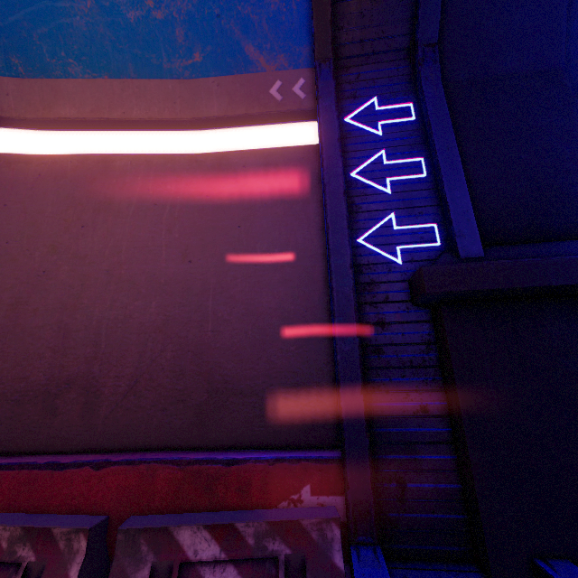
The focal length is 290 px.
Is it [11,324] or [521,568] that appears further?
[11,324]

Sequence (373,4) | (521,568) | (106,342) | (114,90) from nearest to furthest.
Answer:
1. (521,568)
2. (106,342)
3. (373,4)
4. (114,90)

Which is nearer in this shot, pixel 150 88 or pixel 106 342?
pixel 106 342

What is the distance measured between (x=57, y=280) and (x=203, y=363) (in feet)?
11.6

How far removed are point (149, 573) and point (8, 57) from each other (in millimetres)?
10179

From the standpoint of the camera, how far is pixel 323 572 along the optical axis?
3.08 meters

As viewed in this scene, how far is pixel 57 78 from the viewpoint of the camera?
668 centimetres

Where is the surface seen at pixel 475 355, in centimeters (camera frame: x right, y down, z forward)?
(268, 95, 416)

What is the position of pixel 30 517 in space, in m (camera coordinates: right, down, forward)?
(-3.12, 2.76, 3.48)

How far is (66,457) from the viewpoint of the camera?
4730mm

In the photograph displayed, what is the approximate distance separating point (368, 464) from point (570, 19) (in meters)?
10.5

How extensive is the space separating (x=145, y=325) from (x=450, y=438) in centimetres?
556

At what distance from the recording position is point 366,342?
15.6ft

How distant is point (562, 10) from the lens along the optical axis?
580cm

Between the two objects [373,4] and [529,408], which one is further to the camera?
[373,4]

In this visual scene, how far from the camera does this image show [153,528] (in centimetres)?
320

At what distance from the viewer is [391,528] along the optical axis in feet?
13.0

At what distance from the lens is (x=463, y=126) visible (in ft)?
19.1

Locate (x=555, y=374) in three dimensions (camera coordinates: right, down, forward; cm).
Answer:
(366, 117, 396)

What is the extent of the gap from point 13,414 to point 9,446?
1.68 feet

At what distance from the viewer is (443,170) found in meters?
5.27

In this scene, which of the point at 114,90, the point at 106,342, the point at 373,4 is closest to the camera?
the point at 106,342

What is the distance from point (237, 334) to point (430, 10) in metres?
7.44
